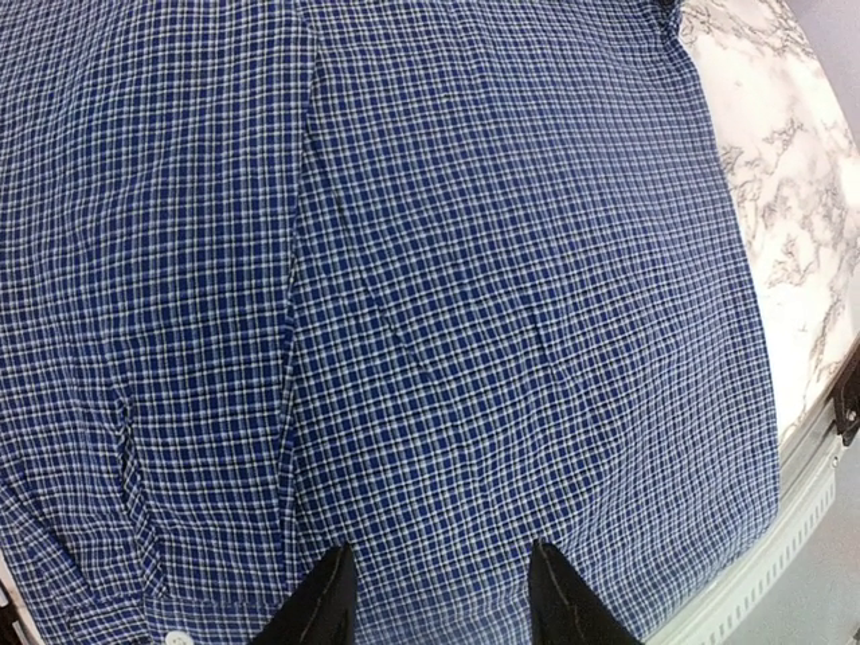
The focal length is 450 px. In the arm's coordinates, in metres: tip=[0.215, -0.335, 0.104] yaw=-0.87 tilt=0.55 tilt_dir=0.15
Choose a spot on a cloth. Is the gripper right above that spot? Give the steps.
Cloth: pixel (378, 276)
Where the gripper would land: (379, 474)
Gap right in the image ≈ 0.003 m
Gap up in the image ≈ 0.079 m
Image right, in the arm's axes = (cos(yaw), sin(yaw)) = (cos(-0.87), sin(-0.87)) = (0.645, -0.764)
Image up, in the arm's axes = (-sin(yaw), cos(yaw)) = (0.764, 0.645)
Move = gap right * image right + gap up * image up = 0.003 * (0.645, -0.764) + 0.079 * (0.764, 0.645) = (0.062, 0.049) m
Target = tip + move = (0.215, -0.335) + (0.062, 0.049) = (0.277, -0.286) m
Distance to move = sqrt(0.062^2 + 0.049^2) = 0.079 m
Lined up (within 0.02 m)? 0.079 >= 0.02, so no
